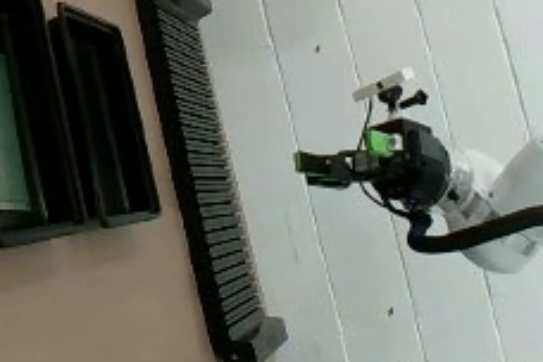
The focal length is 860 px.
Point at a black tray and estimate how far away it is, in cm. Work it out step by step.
Position in the image: (103, 70)
Endpoints: (83, 13), (126, 223)
Size in pixels = √((126 − 83)² + (223 − 13)²) = 214 px
Actual size ≈ 18.9 cm
Depth = focal length × actual size / size in pixels = 860 × 18.9 / 214 = 76.0 cm
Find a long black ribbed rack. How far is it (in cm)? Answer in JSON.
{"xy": [172, 1], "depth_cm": 102.3}
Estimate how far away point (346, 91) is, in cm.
213.4
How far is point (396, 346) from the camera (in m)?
2.066
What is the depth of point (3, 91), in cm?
59.9
